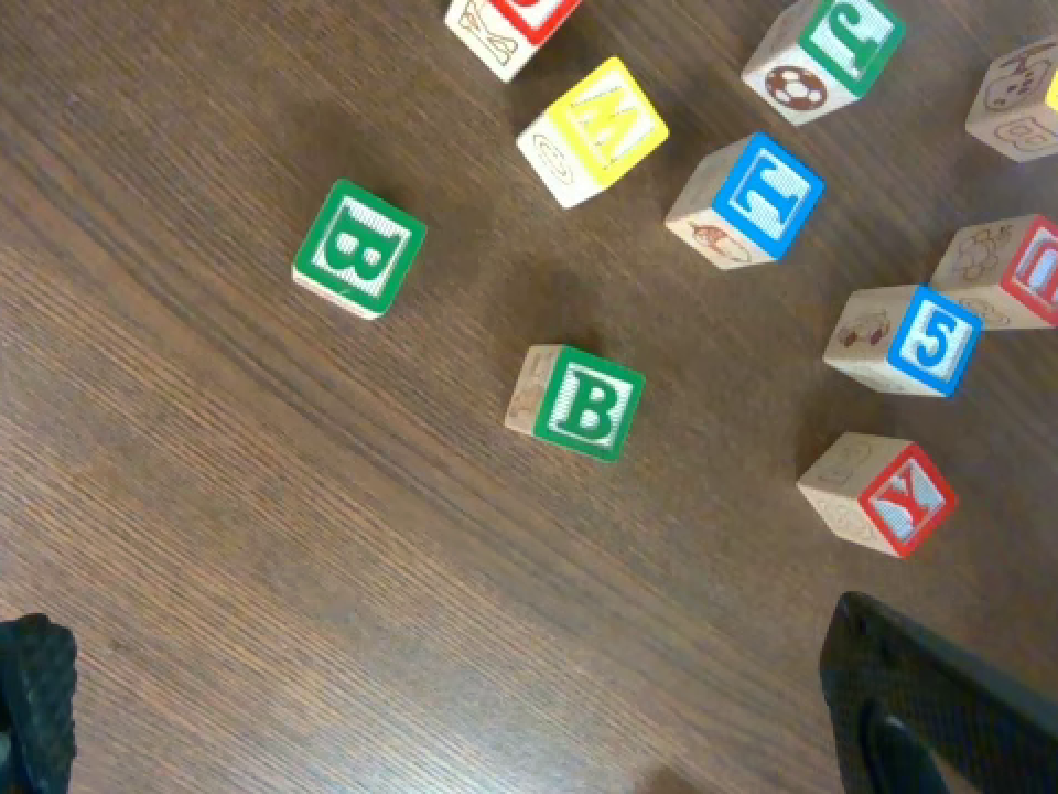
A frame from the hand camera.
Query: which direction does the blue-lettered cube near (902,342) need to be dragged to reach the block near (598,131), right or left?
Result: left
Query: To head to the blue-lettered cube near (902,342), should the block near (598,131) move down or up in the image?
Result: down
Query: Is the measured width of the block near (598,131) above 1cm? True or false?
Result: True.
